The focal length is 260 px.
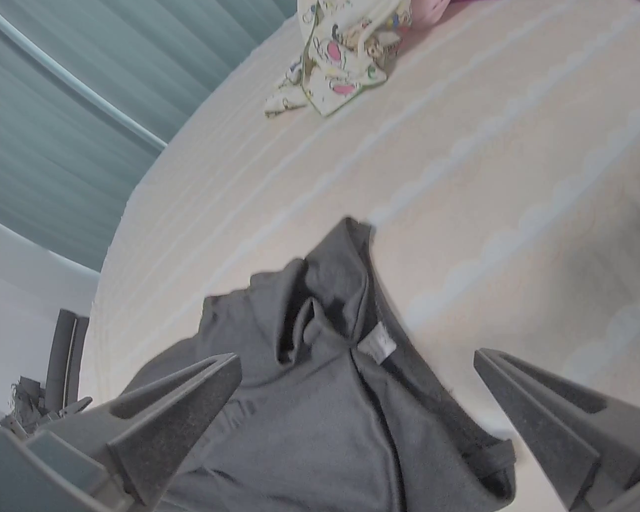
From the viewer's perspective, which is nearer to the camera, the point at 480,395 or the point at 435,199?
the point at 480,395

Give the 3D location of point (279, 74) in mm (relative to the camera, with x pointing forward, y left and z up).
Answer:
(500, 103, 408)

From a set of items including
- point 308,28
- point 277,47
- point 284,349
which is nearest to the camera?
point 284,349

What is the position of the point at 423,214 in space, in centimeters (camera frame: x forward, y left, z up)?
(16.8, -7.2, 2.8)

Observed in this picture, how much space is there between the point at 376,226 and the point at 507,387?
14.2cm

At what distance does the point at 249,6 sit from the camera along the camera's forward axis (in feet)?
3.20

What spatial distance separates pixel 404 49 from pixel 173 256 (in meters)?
0.49

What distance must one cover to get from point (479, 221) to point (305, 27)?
15.00 inches

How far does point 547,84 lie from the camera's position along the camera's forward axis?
12.7cm

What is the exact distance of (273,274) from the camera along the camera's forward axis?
0.735ft

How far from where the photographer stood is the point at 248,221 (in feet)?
1.01

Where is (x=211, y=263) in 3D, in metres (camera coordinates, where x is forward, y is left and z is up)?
(0.329, 0.142, -0.012)

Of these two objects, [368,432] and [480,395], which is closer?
[480,395]

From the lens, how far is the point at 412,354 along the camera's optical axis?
0.13 m

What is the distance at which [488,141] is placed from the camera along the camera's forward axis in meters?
0.15

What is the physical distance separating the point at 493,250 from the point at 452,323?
0.160ft

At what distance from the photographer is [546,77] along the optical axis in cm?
12.9

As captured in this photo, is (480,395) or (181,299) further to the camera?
(181,299)

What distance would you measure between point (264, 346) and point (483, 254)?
0.574 ft

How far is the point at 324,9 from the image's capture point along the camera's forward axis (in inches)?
10.41

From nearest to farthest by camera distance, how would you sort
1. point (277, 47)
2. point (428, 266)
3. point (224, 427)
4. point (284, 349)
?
1. point (428, 266)
2. point (284, 349)
3. point (224, 427)
4. point (277, 47)

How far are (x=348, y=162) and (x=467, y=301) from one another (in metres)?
0.17

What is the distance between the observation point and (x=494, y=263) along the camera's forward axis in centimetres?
12.7
